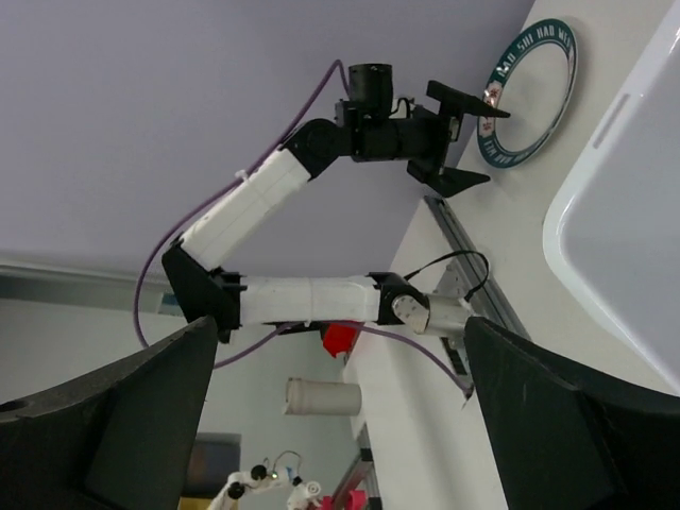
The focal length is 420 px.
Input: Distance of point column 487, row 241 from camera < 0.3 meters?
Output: no
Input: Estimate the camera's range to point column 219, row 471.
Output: roughly 2.123 meters
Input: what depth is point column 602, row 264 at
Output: roughly 0.303 meters
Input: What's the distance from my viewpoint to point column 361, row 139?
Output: roughly 0.517 meters
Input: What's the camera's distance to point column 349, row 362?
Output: roughly 1.178 meters
